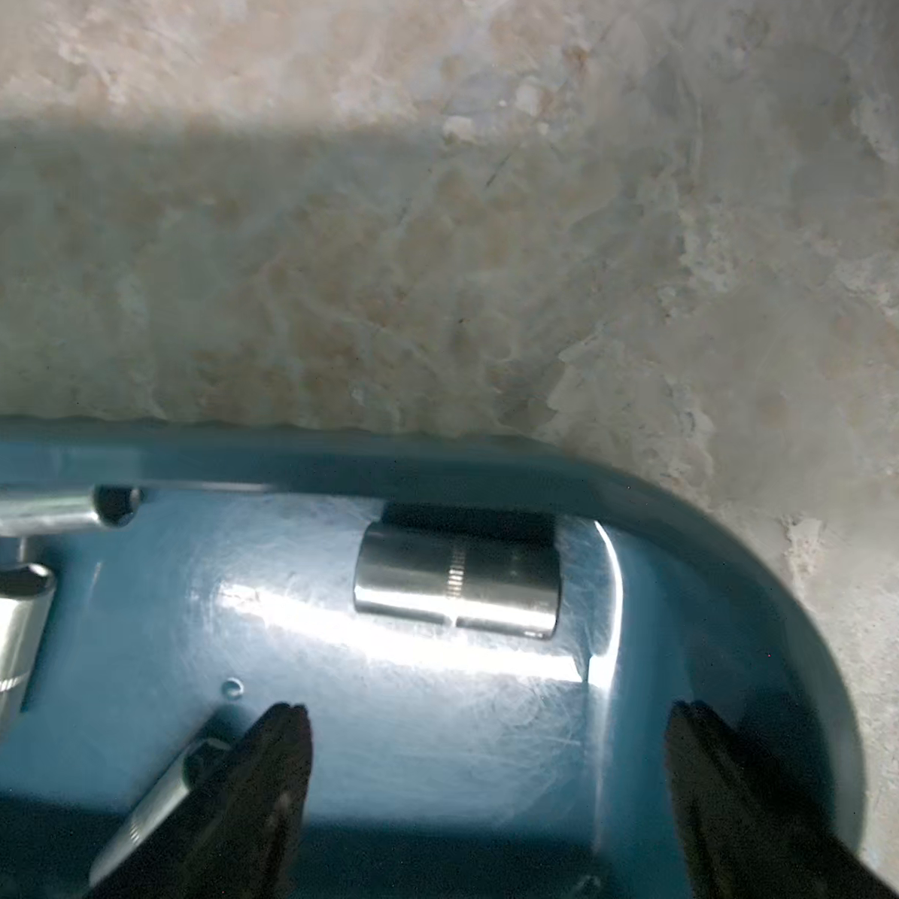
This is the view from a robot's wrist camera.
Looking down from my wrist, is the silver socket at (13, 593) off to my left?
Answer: Yep.
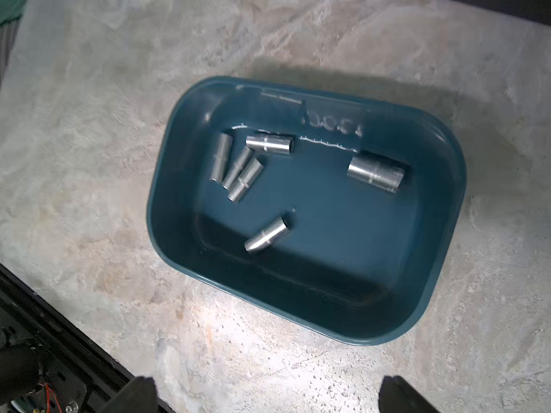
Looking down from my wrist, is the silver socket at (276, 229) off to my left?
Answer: Nope.
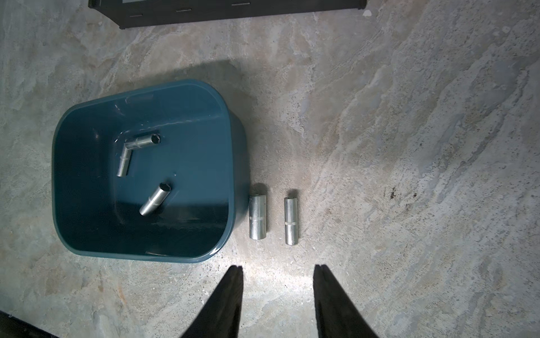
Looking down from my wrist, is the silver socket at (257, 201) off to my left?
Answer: Yep.
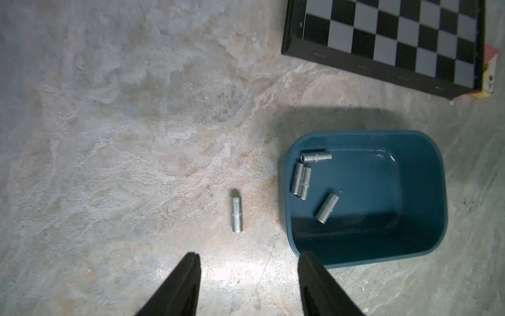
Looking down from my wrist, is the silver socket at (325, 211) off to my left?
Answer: Nope.
